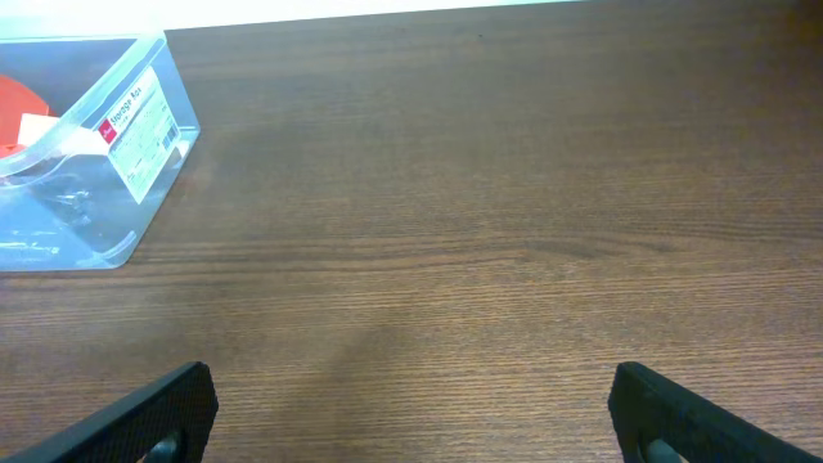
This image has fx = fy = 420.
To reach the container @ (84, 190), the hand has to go left.
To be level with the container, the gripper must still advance 155 millimetres.
